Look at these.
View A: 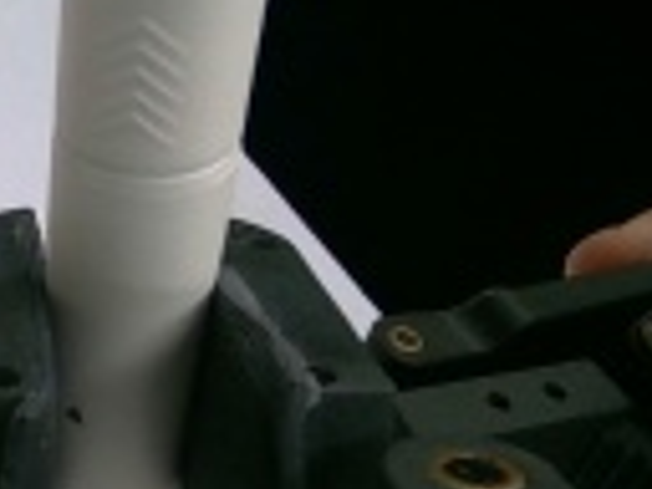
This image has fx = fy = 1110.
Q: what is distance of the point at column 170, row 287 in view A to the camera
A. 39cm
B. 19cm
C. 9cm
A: C.
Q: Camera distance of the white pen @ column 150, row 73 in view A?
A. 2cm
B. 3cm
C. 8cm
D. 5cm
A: C.
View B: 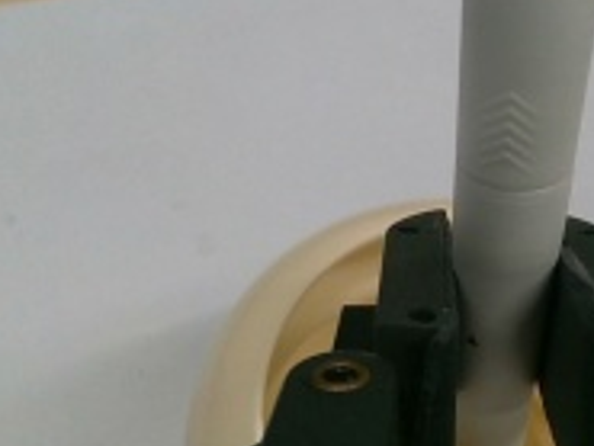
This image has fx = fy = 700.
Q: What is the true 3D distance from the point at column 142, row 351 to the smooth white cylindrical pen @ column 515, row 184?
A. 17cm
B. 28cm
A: A.
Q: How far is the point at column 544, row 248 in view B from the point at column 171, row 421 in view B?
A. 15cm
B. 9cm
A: A.
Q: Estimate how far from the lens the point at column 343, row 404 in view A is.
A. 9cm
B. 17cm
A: A.
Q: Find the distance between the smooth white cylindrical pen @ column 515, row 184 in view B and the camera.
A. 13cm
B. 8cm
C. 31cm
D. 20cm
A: B.
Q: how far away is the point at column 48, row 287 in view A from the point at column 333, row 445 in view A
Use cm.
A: 3cm
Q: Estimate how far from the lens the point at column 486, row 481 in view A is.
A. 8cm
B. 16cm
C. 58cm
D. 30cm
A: A.
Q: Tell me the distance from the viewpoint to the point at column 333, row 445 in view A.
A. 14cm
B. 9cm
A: B.
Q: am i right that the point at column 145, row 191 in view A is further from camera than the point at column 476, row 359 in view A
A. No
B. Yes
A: A.
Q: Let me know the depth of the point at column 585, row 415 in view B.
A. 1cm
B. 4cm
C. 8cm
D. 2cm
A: C.
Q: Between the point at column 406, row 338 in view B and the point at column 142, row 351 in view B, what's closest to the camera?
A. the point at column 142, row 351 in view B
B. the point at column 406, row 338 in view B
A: B.
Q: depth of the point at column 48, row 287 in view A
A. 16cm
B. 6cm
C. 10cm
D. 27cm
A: C.
